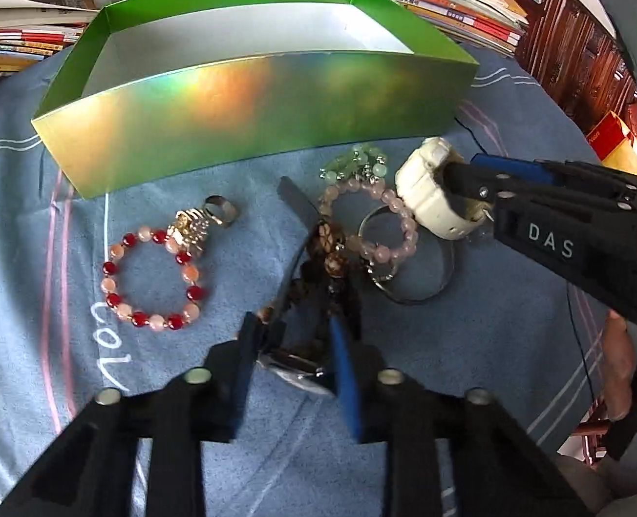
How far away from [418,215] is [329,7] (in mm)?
279

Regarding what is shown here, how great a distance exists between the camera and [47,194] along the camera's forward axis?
0.482 ft

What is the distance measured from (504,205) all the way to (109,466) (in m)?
0.13

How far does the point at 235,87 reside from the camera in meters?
0.13

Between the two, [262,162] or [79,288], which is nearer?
[79,288]

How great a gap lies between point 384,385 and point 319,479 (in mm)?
77

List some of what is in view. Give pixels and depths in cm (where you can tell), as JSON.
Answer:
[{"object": "brown bead bracelet", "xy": [326, 246]}, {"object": "ring", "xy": [219, 215]}, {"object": "red-and-pink bracelet", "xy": [138, 320]}, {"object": "black watch", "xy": [287, 363], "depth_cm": 10.7}, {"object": "pink bracelet", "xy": [390, 200]}, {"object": "thin metal bangle", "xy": [414, 298]}]

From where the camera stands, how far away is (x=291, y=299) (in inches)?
5.16

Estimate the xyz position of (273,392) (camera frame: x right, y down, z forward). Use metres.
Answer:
(-0.020, 0.062, 0.127)

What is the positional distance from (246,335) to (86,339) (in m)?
0.10

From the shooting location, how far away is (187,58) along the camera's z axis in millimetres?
237

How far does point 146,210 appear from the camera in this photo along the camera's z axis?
0.512ft

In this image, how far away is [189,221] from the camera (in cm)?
14.1

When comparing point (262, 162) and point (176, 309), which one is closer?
point (176, 309)

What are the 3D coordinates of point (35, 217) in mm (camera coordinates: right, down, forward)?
(-197, -26, 138)

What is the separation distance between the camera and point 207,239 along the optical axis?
0.15 meters

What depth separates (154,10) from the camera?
186mm

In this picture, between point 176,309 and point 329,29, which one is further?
point 329,29
